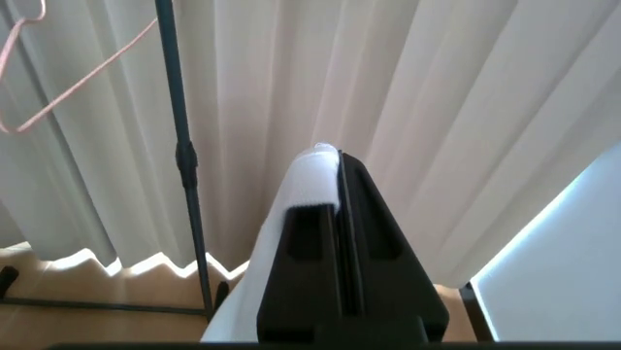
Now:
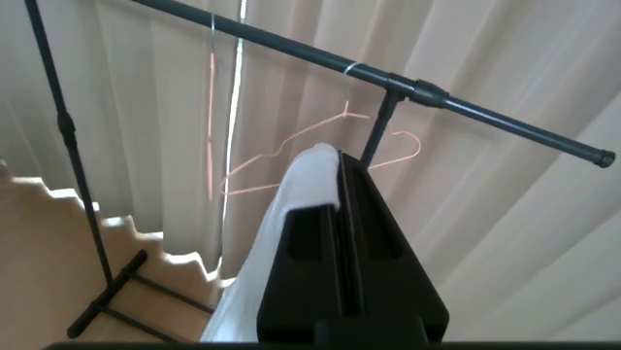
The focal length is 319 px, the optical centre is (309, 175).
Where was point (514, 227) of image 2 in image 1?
[404, 87]
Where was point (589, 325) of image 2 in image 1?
[498, 179]
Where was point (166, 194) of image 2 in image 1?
out of view
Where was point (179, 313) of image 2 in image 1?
[77, 322]
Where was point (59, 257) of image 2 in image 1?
out of view
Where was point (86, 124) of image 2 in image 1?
out of view
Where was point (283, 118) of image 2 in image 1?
[96, 19]
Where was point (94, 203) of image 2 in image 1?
out of view
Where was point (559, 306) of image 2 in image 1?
[469, 169]
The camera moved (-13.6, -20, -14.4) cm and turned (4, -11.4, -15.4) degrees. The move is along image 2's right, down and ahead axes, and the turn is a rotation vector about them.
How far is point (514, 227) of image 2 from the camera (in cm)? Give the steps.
Match in image 1: (404, 87)
Lens distortion: small
With the camera's turn undone = (404, 87) rotated by (-4, 11.4, 15.4) degrees = (495, 143)
Parallax in y = 143 - 227 = -84 px
Pixels from centre = 143 - 175 = -32 px
Depth = (focal length × move down - pixels from centre × move ahead) / parallax = (319 × (-20) - (-32) × (-14.4)) / (-84) = (-6380 - 460.8) / (-84) = -6840.8 / (-84) = 81.4 cm
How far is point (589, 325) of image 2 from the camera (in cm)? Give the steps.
Match in image 1: (498, 179)
Lens distortion: small
With the camera's turn undone = (498, 179) rotated by (-4, 11.4, 15.4) degrees = (585, 272)
Parallax in y = 272 - 325 = -53 px
Pixels from centre = 272 - 175 = 97 px
Depth = (focal length × move down - pixels from centre × move ahead) / parallax = (319 × (-20) - 97 × (-14.4)) / (-53) = (-6380 - (-1396.8)) / (-53) = -4983.2 / (-53) = 94.0 cm
